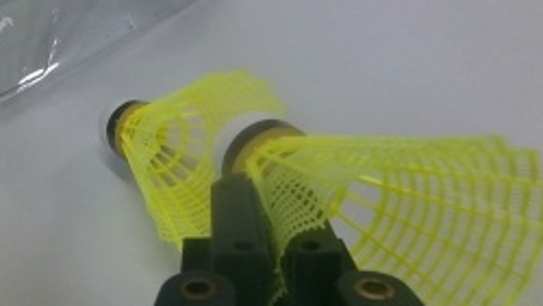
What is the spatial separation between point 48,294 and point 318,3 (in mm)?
215

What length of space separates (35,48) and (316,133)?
17.9cm

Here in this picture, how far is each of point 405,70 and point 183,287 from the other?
19.8cm

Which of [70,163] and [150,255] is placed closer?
[150,255]

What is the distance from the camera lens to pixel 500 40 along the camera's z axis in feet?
0.829

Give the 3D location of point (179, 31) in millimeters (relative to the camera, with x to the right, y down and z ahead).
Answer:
(-55, -71, 278)

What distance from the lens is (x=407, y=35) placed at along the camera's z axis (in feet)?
0.851

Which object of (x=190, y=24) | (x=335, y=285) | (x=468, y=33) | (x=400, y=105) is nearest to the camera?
(x=335, y=285)

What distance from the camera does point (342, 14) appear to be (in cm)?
27.7

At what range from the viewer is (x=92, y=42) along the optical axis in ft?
0.900

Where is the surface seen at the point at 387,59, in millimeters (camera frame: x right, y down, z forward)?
(57, -46, 248)

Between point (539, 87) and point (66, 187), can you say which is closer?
point (66, 187)

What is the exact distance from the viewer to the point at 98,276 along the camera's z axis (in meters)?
0.170

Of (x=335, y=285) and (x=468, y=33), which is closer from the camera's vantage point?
(x=335, y=285)

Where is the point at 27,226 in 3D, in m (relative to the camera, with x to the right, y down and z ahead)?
(-0.103, 0.031, 0.187)

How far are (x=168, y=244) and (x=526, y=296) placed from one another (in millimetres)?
124

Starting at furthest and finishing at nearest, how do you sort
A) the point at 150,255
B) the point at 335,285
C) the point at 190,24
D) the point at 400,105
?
1. the point at 190,24
2. the point at 400,105
3. the point at 150,255
4. the point at 335,285

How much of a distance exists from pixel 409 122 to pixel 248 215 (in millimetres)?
146

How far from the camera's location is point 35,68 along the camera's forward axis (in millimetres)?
257

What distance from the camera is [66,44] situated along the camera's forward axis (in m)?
0.275

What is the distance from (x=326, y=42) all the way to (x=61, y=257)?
17.2 cm

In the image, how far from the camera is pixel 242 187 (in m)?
0.103

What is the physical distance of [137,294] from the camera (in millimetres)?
165
